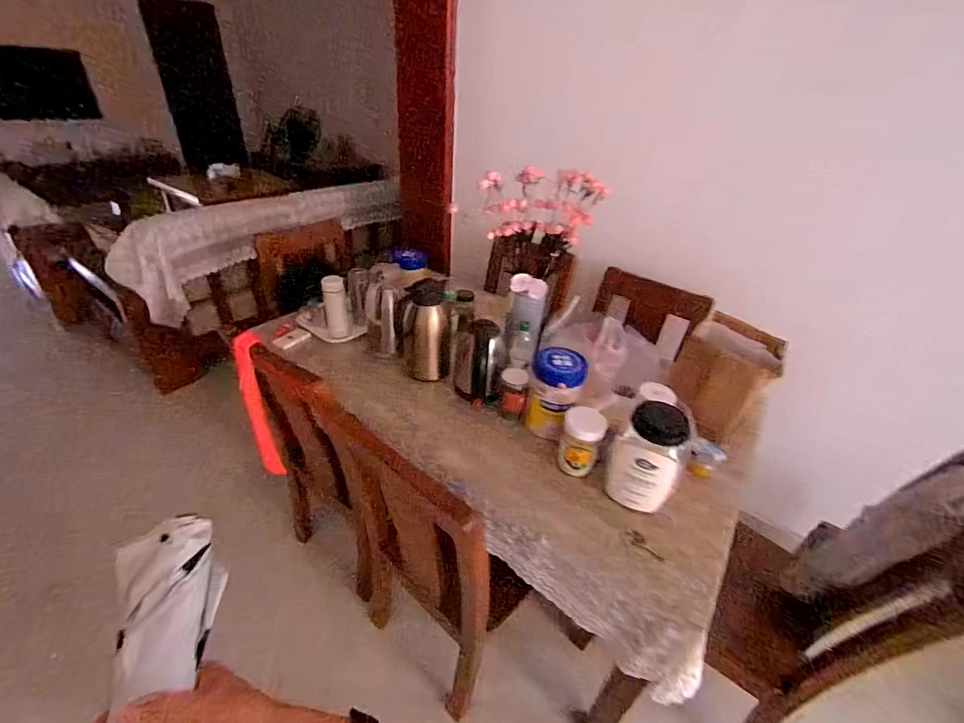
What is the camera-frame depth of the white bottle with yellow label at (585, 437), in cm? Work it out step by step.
Edges: (591, 407), (569, 475)
Physical size across the line of sight ~ 16.1 cm
Apparent size = sqrt((591 - 569)**2 + (475 - 407)**2) = 71 px
Focal length ~ 420 px
Distance from the camera = focal length * physical size / apparent size = 420 * 16.1 / 71 = 95.2 cm
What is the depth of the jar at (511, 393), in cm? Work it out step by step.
Edges: (516, 367), (510, 420)
Physical size across the line of sight ~ 14.1 cm
Apparent size = sqrt((516 - 510)**2 + (420 - 367)**2) = 53 px
Distance from the camera = focal length * physical size / apparent size = 420 * 14.1 / 53 = 111.7 cm
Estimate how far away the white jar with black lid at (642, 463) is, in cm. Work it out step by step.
Edges: (663, 401), (630, 510)
Physical size across the line of sight ~ 23.8 cm
Apparent size = sqrt((663 - 630)**2 + (510 - 401)**2) = 114 px
Distance from the camera = focal length * physical size / apparent size = 420 * 23.8 / 114 = 87.7 cm
